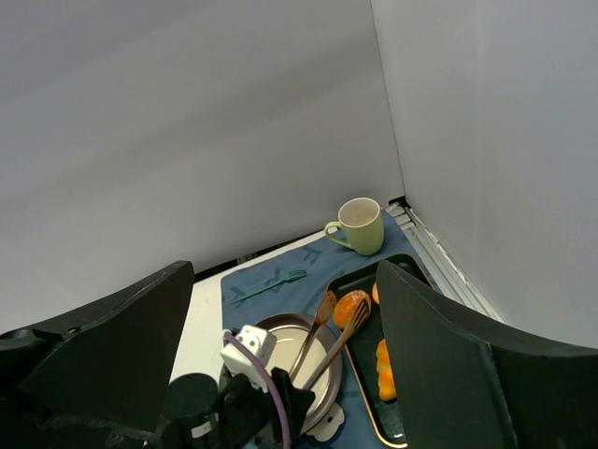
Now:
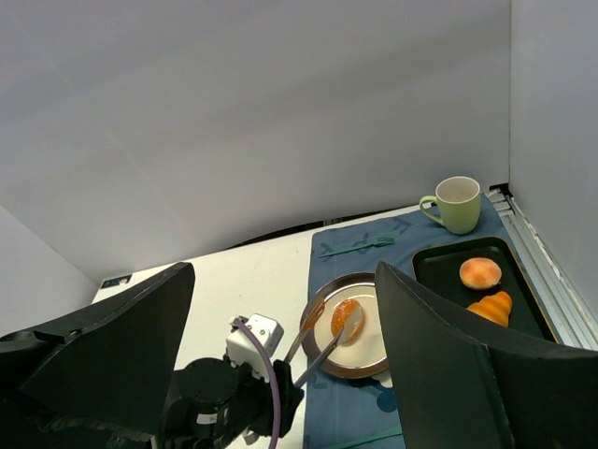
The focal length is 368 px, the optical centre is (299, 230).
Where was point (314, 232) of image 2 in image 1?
[222, 276]
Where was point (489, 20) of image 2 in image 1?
[357, 44]
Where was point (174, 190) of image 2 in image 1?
[47, 258]
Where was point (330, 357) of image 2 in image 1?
hidden
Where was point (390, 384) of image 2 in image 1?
[326, 436]
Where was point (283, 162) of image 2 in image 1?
[173, 208]
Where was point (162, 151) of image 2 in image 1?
[20, 216]
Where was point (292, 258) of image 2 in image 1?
[203, 310]
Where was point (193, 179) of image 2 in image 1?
[69, 242]
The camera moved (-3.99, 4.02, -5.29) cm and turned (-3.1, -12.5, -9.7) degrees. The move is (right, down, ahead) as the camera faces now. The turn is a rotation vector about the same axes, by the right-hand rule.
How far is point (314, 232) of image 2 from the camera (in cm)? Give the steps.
In image 1: (222, 276)
Lens distortion: small
Without the rotation = (222, 276) rotated by (3.1, 12.5, 9.7) degrees = (298, 249)
Disparity in y = 249 − 232 = 17 px
Pixels from centre = 249 − 230 = 19 px
Depth = (focal length × move down − pixels from centre × move ahead) / disparity = (368 × 4.02 − 19 × (-5.29)) / 17 = (1479.36 − (-100.51)) / 17 = 1579.87 / 17 = 92.9 cm
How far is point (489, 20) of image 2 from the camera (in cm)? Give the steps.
In image 1: (357, 44)
Lens distortion: small
Without the rotation = (357, 44) rotated by (3.1, 12.5, 9.7) degrees = (483, 25)
Disparity in x = 483 − 489 = -6 px, too small to triangulate
Depth ≈ 59.2 cm
